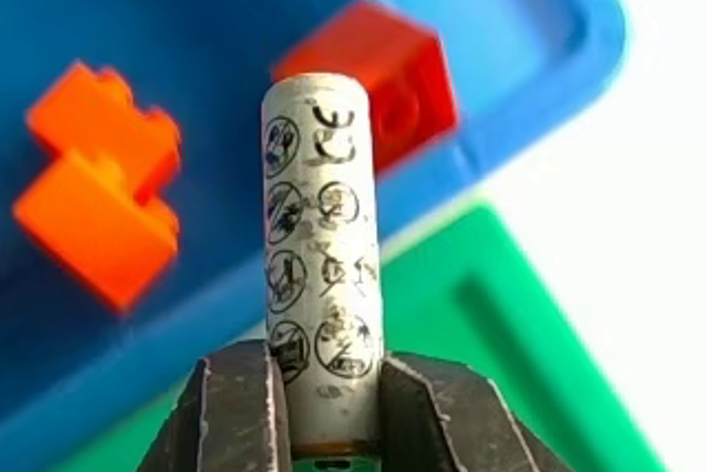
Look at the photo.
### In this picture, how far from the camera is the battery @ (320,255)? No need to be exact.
11 centimetres

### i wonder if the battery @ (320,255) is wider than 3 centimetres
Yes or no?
No

